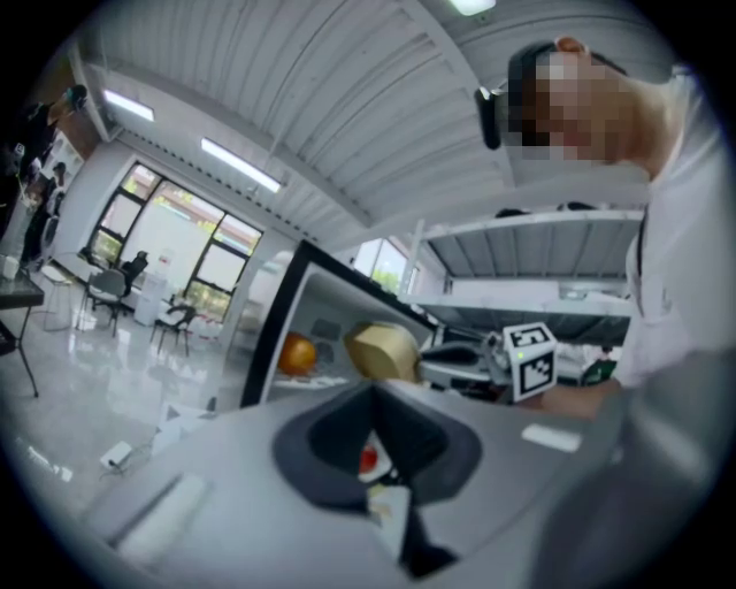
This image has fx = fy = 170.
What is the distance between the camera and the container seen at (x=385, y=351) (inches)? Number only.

9.0

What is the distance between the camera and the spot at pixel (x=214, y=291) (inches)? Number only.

107.5

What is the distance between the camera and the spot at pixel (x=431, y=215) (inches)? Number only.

74.7

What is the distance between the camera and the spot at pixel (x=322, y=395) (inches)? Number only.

3.4

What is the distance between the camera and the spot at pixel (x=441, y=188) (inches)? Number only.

67.8

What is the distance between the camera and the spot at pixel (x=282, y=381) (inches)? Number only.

7.9

